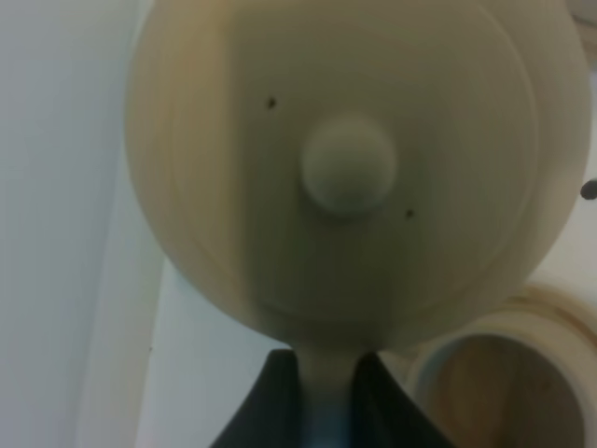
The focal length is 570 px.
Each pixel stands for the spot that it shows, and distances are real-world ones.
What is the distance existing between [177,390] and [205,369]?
0.061 feet

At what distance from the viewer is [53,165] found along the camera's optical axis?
0.918 feet

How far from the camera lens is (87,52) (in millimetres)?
274

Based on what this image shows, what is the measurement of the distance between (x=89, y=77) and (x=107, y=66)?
0.010 metres

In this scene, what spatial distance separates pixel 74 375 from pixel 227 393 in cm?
8.4

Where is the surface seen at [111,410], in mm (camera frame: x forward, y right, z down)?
(291, -95, 96)

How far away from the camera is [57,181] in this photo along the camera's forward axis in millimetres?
281

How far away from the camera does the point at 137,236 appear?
0.290m

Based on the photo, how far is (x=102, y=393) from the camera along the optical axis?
29.4 cm

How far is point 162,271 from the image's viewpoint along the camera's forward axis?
29.2 centimetres

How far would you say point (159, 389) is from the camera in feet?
0.941

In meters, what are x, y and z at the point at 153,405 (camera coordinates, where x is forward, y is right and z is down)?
(0.286, -0.072, 0.092)

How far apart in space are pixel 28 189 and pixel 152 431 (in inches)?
5.29

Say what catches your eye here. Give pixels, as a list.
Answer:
- teapot (233,141)

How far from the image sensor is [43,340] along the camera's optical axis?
295mm
